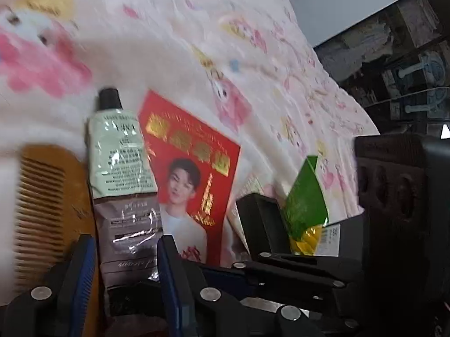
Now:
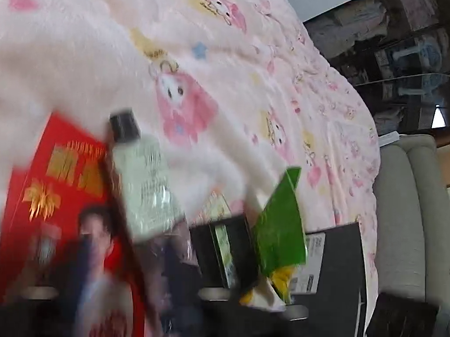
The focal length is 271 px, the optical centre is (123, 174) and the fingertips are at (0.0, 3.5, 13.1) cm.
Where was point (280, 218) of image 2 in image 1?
[305, 196]
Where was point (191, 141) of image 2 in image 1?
[234, 131]
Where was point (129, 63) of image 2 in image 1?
[195, 66]
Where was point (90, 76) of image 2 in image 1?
[177, 70]
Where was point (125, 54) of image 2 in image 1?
[193, 59]
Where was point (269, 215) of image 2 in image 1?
[296, 195]
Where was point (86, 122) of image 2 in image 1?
[175, 101]
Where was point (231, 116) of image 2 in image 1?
[261, 117]
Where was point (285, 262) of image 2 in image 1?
[312, 225]
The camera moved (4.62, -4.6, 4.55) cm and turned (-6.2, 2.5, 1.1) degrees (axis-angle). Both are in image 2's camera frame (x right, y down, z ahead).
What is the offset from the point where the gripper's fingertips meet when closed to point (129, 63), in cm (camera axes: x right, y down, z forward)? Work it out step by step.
Same point in image 1: (195, 66)
Lens distortion: too large to triangulate
Estimated depth ≈ 15.8 cm
Right of the camera ≈ 0.4 cm
Down from the camera ≈ -6.9 cm
Offset = (right, down, depth) - fingertips = (0.4, -6.9, 15.8) - (0.0, 3.5, 13.1) = (0.4, -10.4, 2.7) cm
Between the fingers? no
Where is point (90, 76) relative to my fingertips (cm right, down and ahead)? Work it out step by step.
Same point in image 1: (177, 70)
Lens distortion: too large to triangulate
Estimated depth ≈ 13.7 cm
Right of the camera ≈ -1.8 cm
Down from the camera ≈ -5.3 cm
Offset = (right, down, depth) - fingertips = (-1.8, -5.3, 13.7) - (0.0, 3.5, 13.1) = (-1.8, -8.8, 0.6) cm
Between the fingers? no
